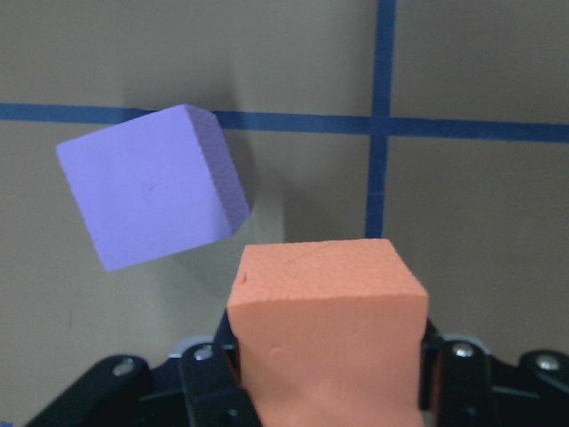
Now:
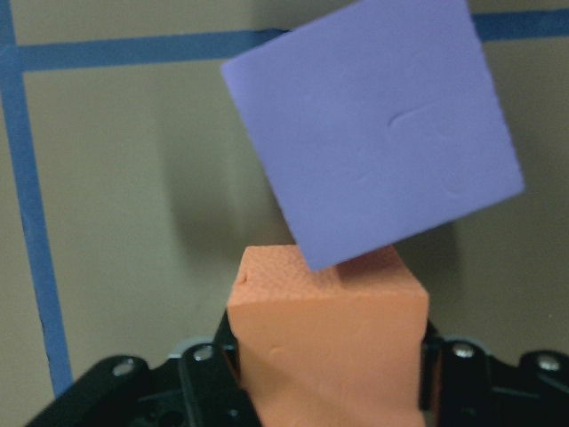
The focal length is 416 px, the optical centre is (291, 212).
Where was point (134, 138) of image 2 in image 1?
[43, 169]
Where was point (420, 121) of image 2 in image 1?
[169, 189]
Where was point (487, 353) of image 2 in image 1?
on the gripper
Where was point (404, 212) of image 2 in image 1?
[159, 241]
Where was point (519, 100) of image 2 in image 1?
[305, 172]
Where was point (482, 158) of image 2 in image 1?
[205, 215]
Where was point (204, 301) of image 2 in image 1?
[83, 287]
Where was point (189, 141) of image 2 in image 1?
hidden
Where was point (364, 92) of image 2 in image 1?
[137, 169]
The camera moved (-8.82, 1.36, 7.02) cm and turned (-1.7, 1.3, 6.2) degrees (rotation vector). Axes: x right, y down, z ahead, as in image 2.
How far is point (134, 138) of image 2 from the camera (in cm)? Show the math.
Match in image 1: (43, 169)
Lens distortion: small
With the camera's turn undone = (43, 169) rotated by (1.7, -1.3, -6.2) degrees = (25, 184)
Disparity in x = 25 - 134 = -109 px
Pixels from centre = 25 - 291 = -266 px
Depth = (focal length * move right - pixels from centre * move ahead) / disparity = (416 * (-8.82) - (-266) * 7.02) / (-109) = (-3669.12 - (-1867.32)) / (-109) = -1801.8 / (-109) = 16.5 cm
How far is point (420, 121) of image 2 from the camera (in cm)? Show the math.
Match in image 1: (169, 189)
Lens distortion: small
With the camera's turn undone = (169, 189) rotated by (1.7, -1.3, -6.2) degrees = (156, 190)
Disparity in x = 156 - 420 = -264 px
Pixels from centre = 156 - 291 = -135 px
Depth = (focal length * move right - pixels from centre * move ahead) / disparity = (416 * (-8.82) - (-135) * 7.02) / (-264) = (-3669.12 - (-947.7)) / (-264) = -2721.42 / (-264) = 10.3 cm
